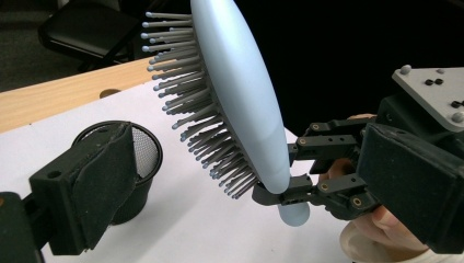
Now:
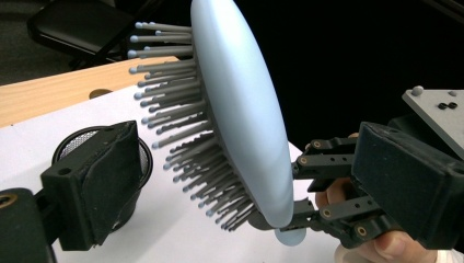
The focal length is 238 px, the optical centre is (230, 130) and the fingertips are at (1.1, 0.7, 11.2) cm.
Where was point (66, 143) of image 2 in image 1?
[82, 135]
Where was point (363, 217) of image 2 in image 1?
[360, 192]
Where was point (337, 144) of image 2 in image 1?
[335, 125]
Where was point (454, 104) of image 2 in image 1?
[440, 80]
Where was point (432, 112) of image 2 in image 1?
[419, 88]
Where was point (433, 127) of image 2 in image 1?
[421, 103]
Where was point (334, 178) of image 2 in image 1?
[333, 158]
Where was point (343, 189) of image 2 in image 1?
[343, 170]
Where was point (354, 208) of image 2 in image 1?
[350, 182]
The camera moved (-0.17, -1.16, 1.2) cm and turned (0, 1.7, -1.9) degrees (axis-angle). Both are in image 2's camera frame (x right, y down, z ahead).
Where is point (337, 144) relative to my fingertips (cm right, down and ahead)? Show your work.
Match in image 1: (335, 125)
Lens distortion: small
With the camera's turn undone = (335, 125) rotated by (0, -1.7, 1.9) degrees = (327, 128)
Disparity in y = 128 - 144 = -16 px
Pixels from centre = 128 - 130 = -2 px
Depth = (focal length · move down - pixels from centre · move ahead) / disparity = (238 · (-1.16) - (-2) · 1.2) / (-16) = (-276.08 - (-2.4)) / (-16) = -273.68 / (-16) = 17.1 cm
Right of the camera = (x - centre x) · depth / focal length = (337 - 230) · 17.1 / 238 = 7.7 cm
Down from the camera = (y - centre y) · depth / focal length = (144 - 130) · 17.1 / 238 = 1.0 cm
Offset = (right, down, depth) - fingertips = (7.7, 1.0, 17.1) - (1.1, 0.7, 11.2) = (6.6, 0.3, 5.9) cm
If I closed now, would that point be between the fingertips? no
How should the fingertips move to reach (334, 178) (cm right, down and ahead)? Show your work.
Match in image 1: (333, 158)
Lens distortion: small
With the camera's turn undone = (333, 158) rotated by (0, -1.7, 1.9) degrees = (324, 161)
Disparity in y = 161 - 178 = -17 px
Pixels from centre = 161 - 130 = 31 px
Depth = (focal length · move down - pixels from centre · move ahead) / disparity = (238 · (-1.16) - 31 · 1.2) / (-17) = (-276.08 - 37.2) / (-17) = -313.28 / (-17) = 18.4 cm
Right of the camera = (x - centre x) · depth / focal length = (334 - 230) · 18.4 / 238 = 8.0 cm
Down from the camera = (y - centre y) · depth / focal length = (178 - 130) · 18.4 / 238 = 3.7 cm
Offset = (right, down, depth) - fingertips = (8.0, 3.7, 18.4) - (1.1, 0.7, 11.2) = (6.9, 3.0, 7.2) cm
If I closed now, would that point be between the fingertips? no
